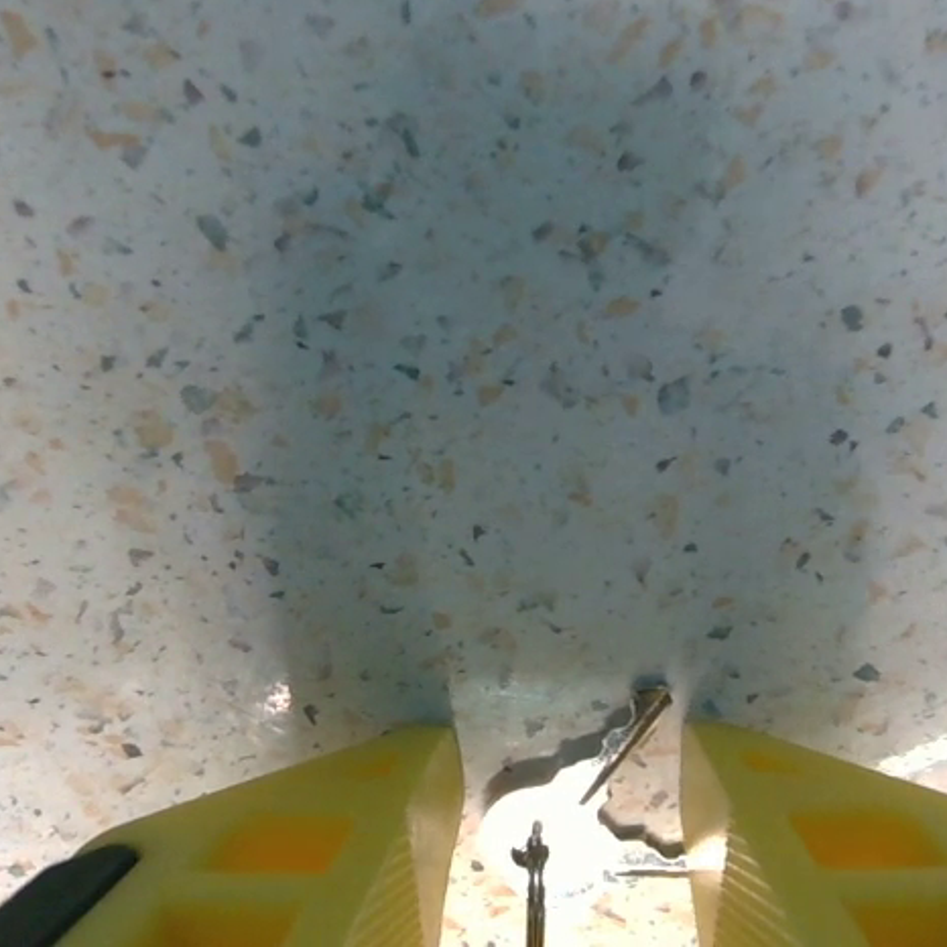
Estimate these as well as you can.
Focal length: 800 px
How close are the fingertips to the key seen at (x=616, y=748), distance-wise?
Around 0.007m.
